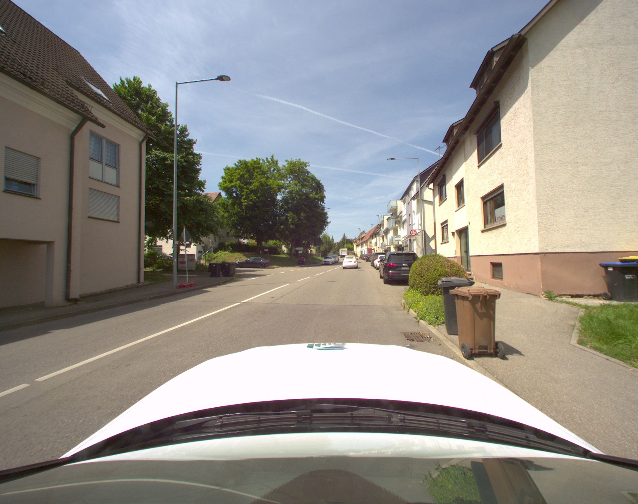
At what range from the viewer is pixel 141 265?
546 inches

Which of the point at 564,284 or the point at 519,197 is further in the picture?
the point at 519,197

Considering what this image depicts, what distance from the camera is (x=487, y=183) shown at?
30.8ft

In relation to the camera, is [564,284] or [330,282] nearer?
[564,284]

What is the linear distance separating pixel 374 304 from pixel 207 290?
26.3ft

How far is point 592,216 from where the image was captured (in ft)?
20.6

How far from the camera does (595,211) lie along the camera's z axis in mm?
6262

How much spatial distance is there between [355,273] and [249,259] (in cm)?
1923

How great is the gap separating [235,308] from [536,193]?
29.7 feet

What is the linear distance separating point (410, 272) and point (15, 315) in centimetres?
1133

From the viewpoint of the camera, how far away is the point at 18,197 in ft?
25.0

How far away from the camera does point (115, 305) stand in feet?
24.9

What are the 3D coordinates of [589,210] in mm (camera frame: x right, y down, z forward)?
(7180, -1076, 6274)

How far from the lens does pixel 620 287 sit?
18.4 ft

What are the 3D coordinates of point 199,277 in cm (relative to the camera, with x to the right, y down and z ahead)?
(-831, 177, 1702)

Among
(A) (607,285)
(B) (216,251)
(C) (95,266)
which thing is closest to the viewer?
(A) (607,285)

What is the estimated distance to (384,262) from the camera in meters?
13.1

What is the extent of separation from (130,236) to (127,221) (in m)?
0.81

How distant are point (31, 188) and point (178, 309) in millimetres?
6583

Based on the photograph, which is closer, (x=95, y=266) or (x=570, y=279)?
(x=570, y=279)

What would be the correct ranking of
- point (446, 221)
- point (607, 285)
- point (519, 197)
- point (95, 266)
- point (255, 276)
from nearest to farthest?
point (607, 285) < point (519, 197) < point (95, 266) < point (446, 221) < point (255, 276)

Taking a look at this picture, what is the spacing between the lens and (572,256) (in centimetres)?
628

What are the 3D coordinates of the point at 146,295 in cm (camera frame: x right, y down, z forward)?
(-702, 173, 998)
